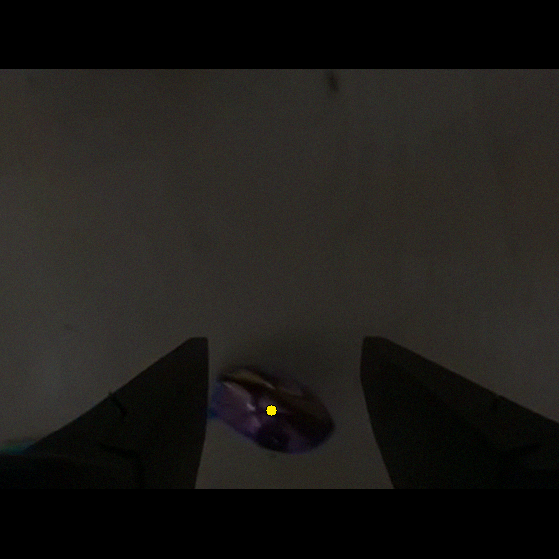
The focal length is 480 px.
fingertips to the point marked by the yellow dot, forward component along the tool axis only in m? 0.038 metres
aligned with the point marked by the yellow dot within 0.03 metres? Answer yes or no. no
